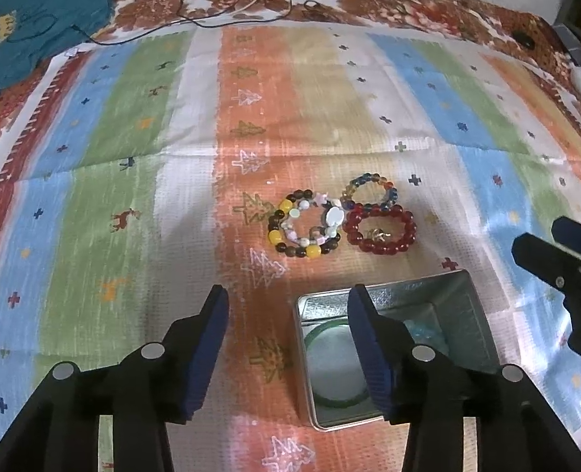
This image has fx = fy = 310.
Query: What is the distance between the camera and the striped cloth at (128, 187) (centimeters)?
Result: Roughly 31.4 centimeters.
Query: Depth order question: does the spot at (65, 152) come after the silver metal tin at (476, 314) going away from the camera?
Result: Yes.
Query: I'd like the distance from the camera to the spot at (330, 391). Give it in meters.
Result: Roughly 0.225 meters.
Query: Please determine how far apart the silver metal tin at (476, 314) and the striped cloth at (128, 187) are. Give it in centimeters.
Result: Roughly 36.0 centimeters.
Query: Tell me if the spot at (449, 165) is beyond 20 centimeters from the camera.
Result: Yes.
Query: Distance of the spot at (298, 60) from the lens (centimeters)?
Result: Roughly 47.9 centimeters.
